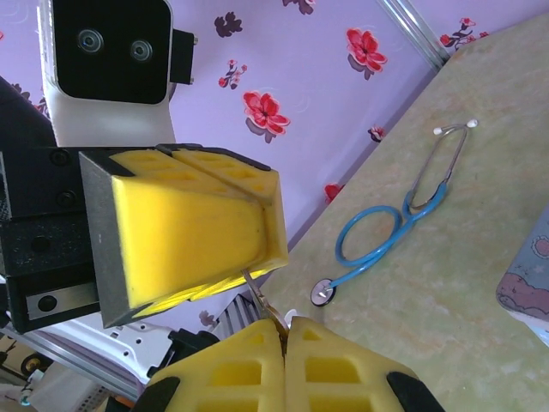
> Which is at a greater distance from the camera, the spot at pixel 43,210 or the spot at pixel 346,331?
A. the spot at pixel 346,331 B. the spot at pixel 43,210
A
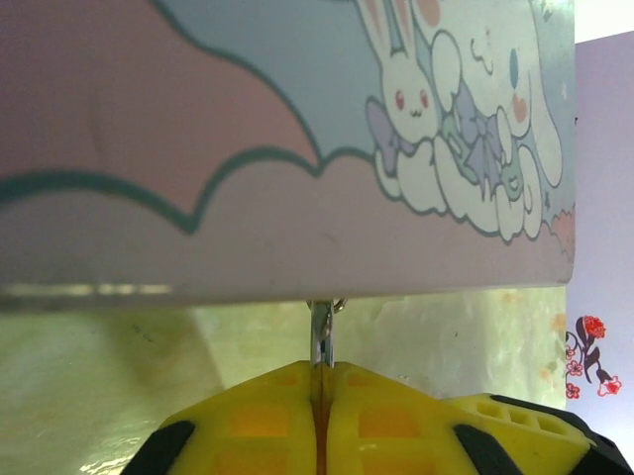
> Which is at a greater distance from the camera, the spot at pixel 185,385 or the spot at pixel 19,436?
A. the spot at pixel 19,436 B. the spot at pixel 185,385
B
